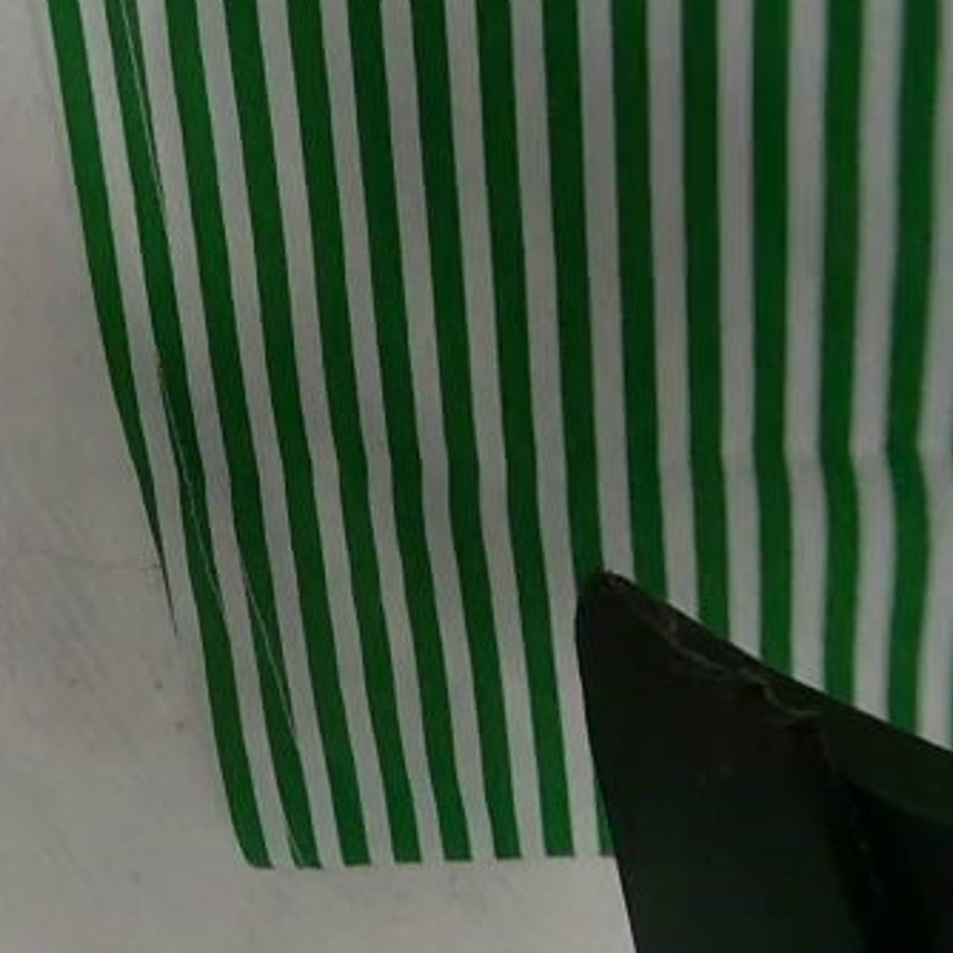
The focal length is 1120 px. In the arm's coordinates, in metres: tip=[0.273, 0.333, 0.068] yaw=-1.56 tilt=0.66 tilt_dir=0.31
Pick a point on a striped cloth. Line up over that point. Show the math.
Striped cloth: pixel (680, 181)
Spot straight below the gripper: (352, 499)
Gap right in the picture ~ 0.051 m
Gap up in the picture ~ 0.054 m
Picture right, in the arm's axes = (cos(yaw), sin(yaw)) = (cos(-1.56), sin(-1.56)) = (0.011, -1.000)
Picture up, in the arm's axes = (-sin(yaw), cos(yaw)) = (1.000, 0.011)
Move = gap right * picture right + gap up * picture up = 0.051 * (0.011, -1.000) + 0.054 * (1.000, 0.011) = (0.055, -0.050) m
New position = tip + move = (0.273, 0.333) + (0.055, -0.050) = (0.328, 0.283) m
Distance to move = sqrt(0.055**2 + (-0.050)**2) = 0.074 m
Already lined up (within 0.02 m)? 0.074 >= 0.02, so no
